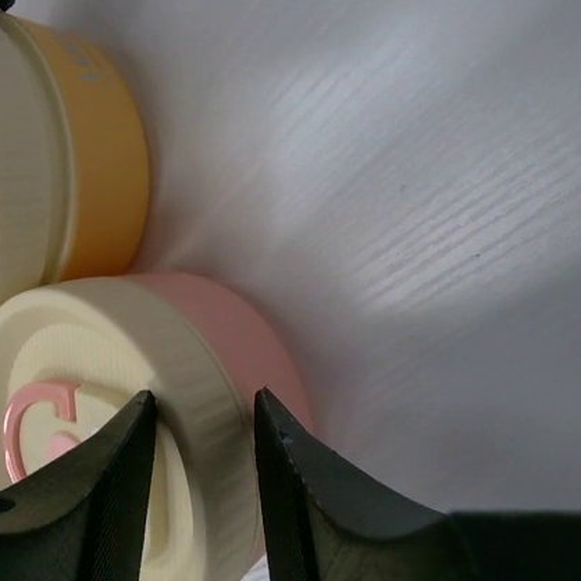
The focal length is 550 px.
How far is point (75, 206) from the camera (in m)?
0.18
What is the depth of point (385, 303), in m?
0.16
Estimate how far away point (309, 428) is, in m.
0.18
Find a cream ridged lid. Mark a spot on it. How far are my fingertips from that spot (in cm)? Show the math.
Where the fingertips would meet: at (203, 402), depth ≈ 14.9 cm
Cream ridged lid: at (70, 348), depth ≈ 17.2 cm
Forward = object depth - fingertip depth = 17.2 - 14.9 = 2.3 cm
Right of the fingertips ≈ -4.3 cm
Down from the fingertips ≈ -1.4 cm
Total distance = √(forward² + right² + down²) = √(2.3² + (-4.3)² + (-1.4)²) = 5.1 cm
